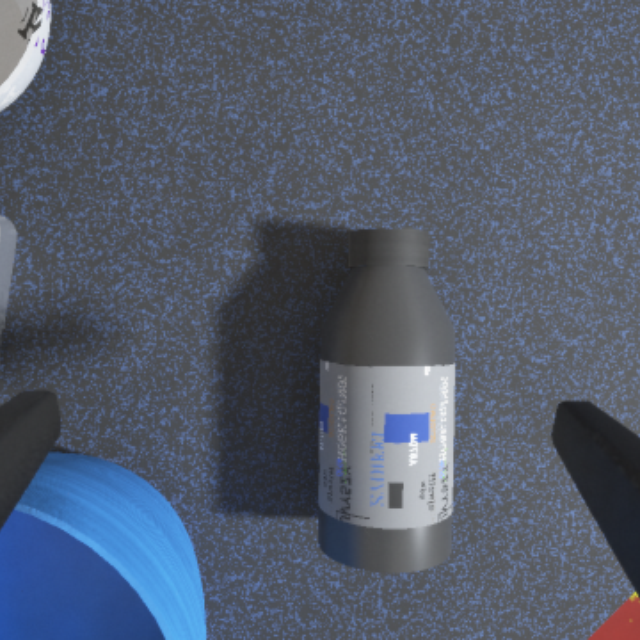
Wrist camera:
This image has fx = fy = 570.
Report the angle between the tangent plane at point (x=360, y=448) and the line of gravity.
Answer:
approximately 60 deg
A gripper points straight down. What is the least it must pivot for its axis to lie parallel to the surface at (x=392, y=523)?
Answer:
approximately 86 deg
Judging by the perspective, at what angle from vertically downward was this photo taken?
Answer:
approximately 3 deg
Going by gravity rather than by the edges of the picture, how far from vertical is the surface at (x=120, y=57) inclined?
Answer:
approximately 90 deg
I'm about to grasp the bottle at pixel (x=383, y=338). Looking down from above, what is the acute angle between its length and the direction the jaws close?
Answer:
approximately 89 deg
